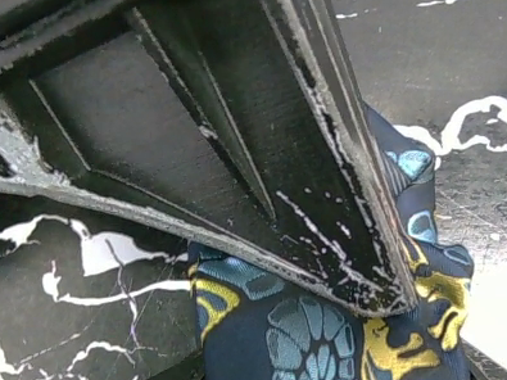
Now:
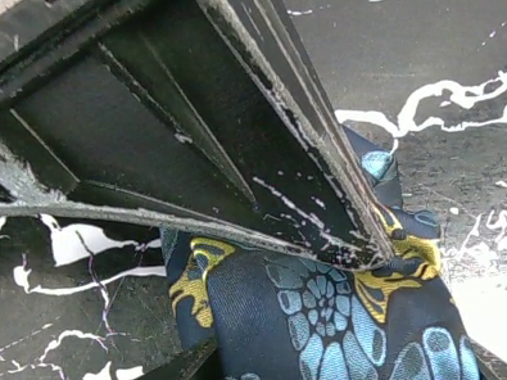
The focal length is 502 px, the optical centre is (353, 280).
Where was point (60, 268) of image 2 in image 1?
[90, 278]
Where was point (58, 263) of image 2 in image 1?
[87, 273]
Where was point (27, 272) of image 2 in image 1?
[56, 280]
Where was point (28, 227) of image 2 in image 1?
[58, 234]
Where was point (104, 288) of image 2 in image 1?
[133, 300]
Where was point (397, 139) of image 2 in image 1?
[439, 157]
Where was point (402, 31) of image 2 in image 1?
[451, 40]
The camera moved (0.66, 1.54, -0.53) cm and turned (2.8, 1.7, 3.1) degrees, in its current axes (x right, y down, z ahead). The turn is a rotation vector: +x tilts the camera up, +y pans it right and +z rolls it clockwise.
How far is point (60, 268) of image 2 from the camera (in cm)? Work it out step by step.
Same point in image 1: (90, 278)
Lens distortion: small
With the camera's turn undone = (90, 278) rotated by (-2.8, -1.7, -3.1) degrees = (71, 318)
Parallax in y = 318 - 268 = 50 px
Pixels from centre = 318 - 280 = 38 px
Depth = (focal length * move down - pixels from centre * move ahead) / parallax = (502 * 1.54 - 38 * (-0.53)) / 50 = (773.08 - (-20.14)) / 50 = 793.22 / 50 = 15.9 cm
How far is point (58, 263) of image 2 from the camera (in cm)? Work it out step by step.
Same point in image 1: (87, 273)
Lens distortion: small
With the camera's turn undone = (87, 273) rotated by (-2.8, -1.7, -3.1) degrees = (68, 313)
Parallax in y = 313 - 263 = 50 px
Pixels from centre = 313 - 280 = 33 px
Depth = (focal length * move down - pixels from centre * move ahead) / parallax = (502 * 1.54 - 33 * (-0.53)) / 50 = (773.08 - (-17.49)) / 50 = 790.57 / 50 = 15.8 cm
